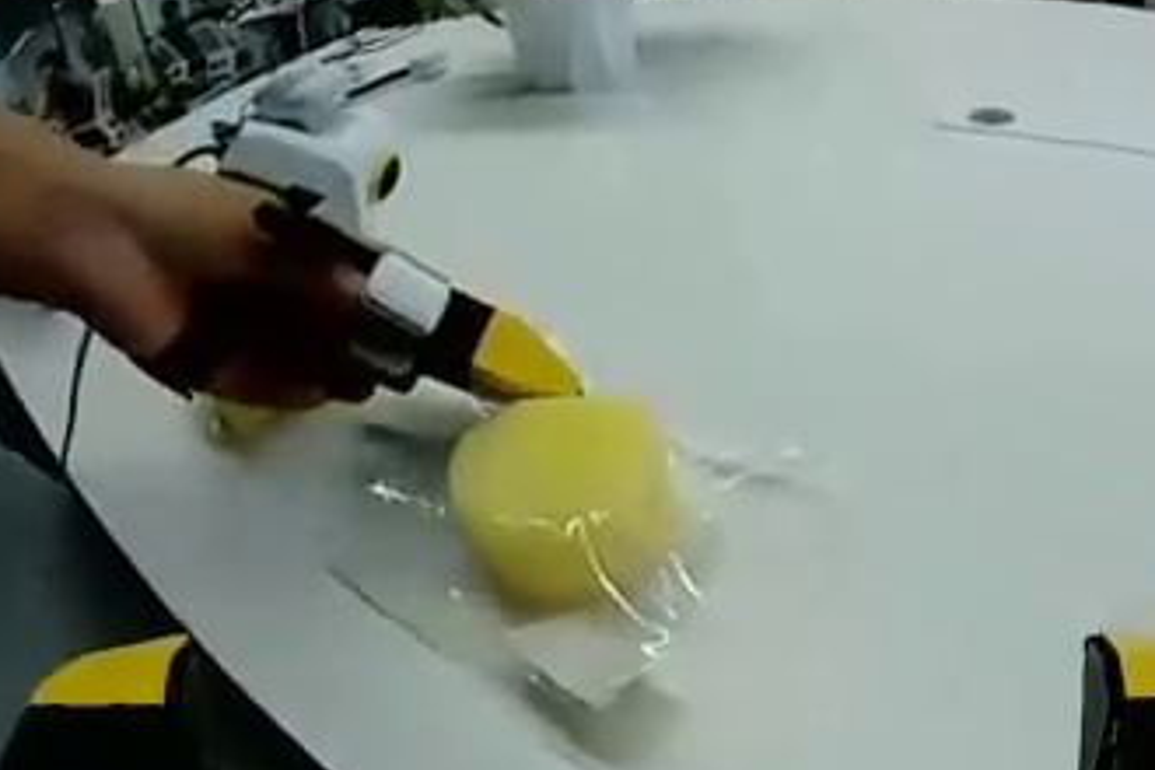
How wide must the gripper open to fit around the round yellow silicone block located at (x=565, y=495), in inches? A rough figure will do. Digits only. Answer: 3
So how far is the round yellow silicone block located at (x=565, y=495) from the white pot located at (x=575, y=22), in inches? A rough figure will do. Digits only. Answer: 24
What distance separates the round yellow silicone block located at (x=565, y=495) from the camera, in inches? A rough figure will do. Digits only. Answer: 9
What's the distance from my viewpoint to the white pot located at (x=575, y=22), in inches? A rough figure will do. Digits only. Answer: 29
